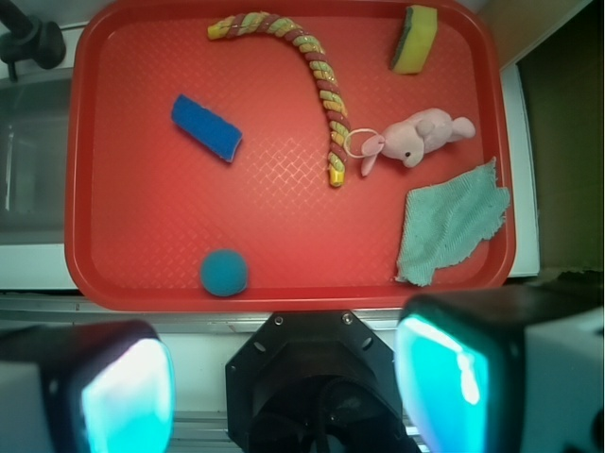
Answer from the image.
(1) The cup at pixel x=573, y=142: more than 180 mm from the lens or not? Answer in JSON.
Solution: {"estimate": null}
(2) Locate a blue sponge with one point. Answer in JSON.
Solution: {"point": [207, 127]}
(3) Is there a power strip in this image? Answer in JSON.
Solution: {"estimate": false}
